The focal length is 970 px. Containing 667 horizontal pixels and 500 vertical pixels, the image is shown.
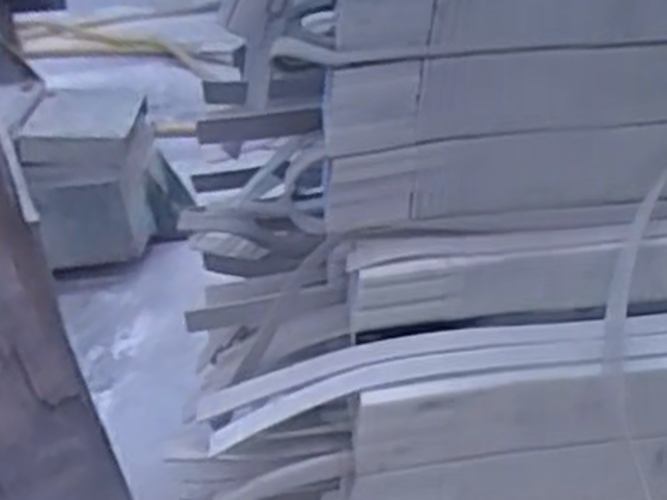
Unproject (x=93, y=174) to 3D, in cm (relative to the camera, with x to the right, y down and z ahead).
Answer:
(-51.0, -16.9, 227.7)

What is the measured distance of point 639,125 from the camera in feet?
3.737

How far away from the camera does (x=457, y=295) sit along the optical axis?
1.148m

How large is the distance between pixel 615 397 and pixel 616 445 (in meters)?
0.077

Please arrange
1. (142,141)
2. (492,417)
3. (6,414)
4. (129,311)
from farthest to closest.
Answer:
(142,141), (129,311), (6,414), (492,417)

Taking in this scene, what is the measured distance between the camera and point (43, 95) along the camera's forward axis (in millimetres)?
2362

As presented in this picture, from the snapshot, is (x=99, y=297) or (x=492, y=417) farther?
(x=99, y=297)

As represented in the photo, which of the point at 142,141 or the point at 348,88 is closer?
the point at 348,88

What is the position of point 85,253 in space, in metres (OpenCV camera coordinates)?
(-0.555, 0.004, 2.411)

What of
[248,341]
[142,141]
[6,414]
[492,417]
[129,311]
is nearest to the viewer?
[492,417]

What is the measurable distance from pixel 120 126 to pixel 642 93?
147.9cm

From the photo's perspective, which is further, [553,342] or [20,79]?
[20,79]

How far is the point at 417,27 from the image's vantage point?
1092mm

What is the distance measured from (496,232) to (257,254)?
362 mm

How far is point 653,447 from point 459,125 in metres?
0.454

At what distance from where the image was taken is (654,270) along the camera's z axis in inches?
44.59

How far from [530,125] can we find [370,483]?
465 mm

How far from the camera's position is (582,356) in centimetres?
112.1

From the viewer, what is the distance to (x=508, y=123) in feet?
3.816

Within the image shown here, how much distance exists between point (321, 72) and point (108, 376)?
1.186 meters

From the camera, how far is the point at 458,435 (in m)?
1.108

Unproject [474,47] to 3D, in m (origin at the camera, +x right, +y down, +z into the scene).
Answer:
(0.162, -0.236, 1.113)

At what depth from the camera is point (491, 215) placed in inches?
46.90
